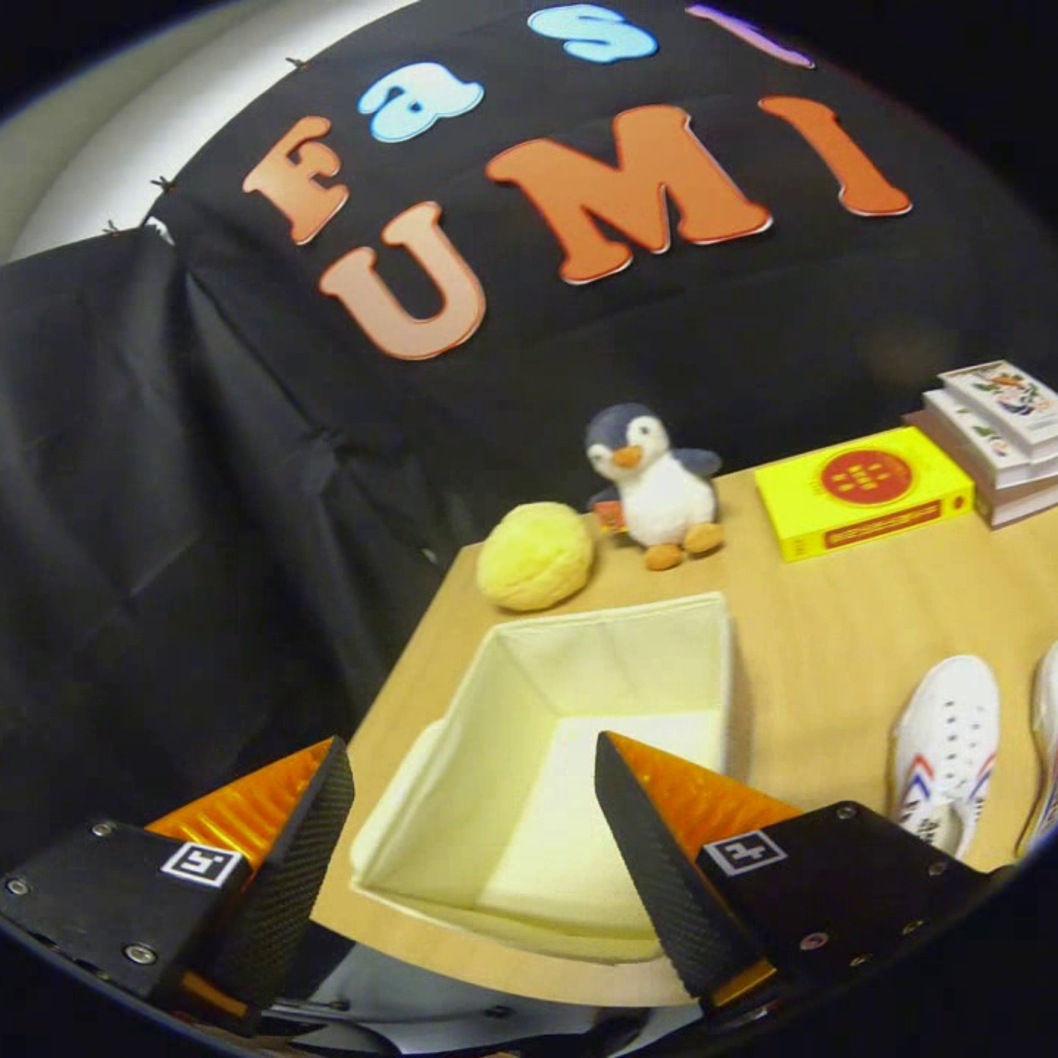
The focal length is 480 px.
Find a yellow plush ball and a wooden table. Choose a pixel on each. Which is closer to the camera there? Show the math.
Yellow plush ball: at (535, 556), depth ≈ 59.7 cm
Wooden table: at (832, 631), depth ≈ 35.6 cm
Compare the depths: 35.6 < 59.7
Answer: wooden table
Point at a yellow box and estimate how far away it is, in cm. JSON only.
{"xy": [863, 492], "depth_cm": 41.4}
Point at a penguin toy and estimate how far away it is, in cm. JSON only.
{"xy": [659, 485], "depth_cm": 54.9}
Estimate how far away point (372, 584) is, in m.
1.099
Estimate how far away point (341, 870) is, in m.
0.384
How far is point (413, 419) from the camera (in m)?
0.968
